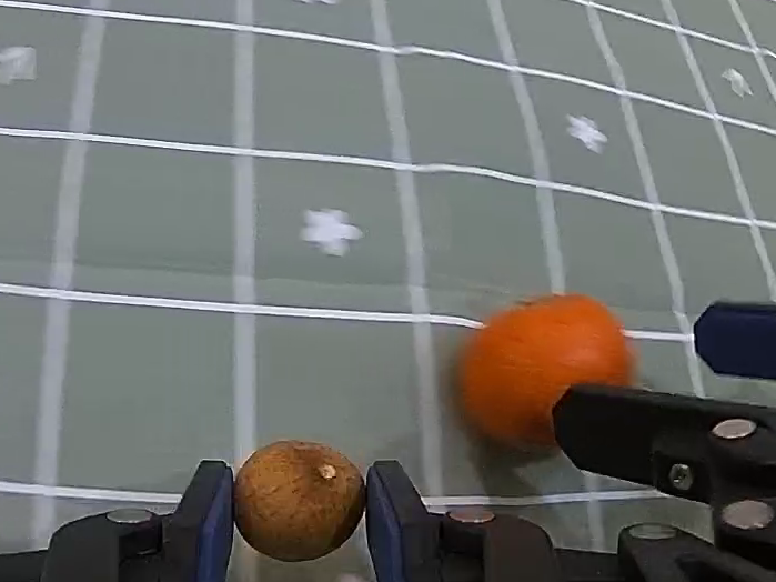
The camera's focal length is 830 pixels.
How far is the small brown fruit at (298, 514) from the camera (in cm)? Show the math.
Physical size ≈ 2.2 cm
Edges: (298, 441), (298, 562)
Apparent size = 562 - 441 = 121 px
Depth = focal length * physical size / apparent size = 830 * 2.2 / 121 = 15.1 cm
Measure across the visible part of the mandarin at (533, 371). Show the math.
Physical size ≈ 4.7 cm
Edges: (467, 427), (609, 309)
Apparent size = sqrt((609 - 467)^2 + (427 - 309)^2) = 185 px
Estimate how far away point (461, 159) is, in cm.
25.3
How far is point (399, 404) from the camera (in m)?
0.211
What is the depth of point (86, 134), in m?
0.224
